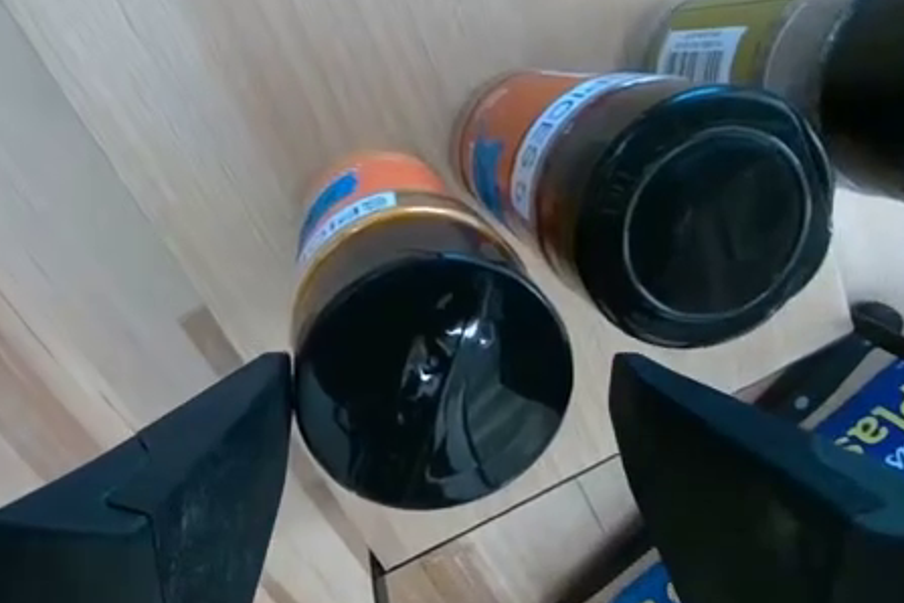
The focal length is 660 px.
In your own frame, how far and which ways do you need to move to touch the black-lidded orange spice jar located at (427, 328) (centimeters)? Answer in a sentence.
The move is 0.5 cm to the left, 1.3 cm up and 0.8 cm back.
